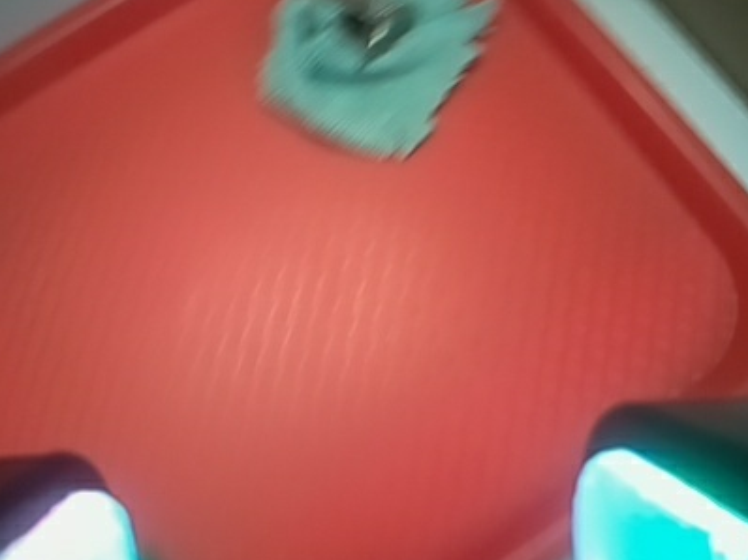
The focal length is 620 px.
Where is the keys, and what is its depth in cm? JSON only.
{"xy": [359, 19], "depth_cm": 26.5}
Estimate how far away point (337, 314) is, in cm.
24.9
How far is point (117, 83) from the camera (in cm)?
28.2
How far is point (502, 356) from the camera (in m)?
0.24
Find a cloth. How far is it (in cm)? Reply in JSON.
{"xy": [367, 68], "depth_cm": 26.4}
